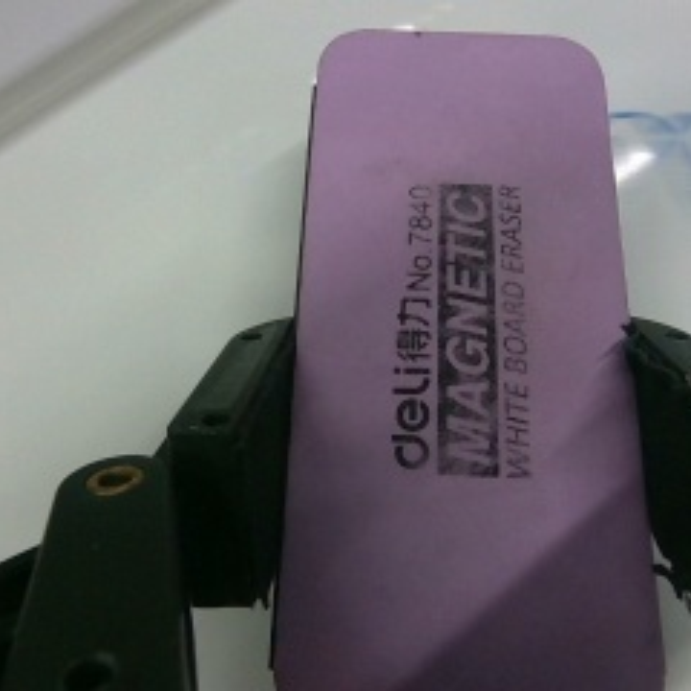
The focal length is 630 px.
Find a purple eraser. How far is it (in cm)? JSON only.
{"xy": [467, 583], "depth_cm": 7.6}
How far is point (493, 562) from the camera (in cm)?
7.6
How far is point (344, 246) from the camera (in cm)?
8.8
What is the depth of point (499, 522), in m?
0.08
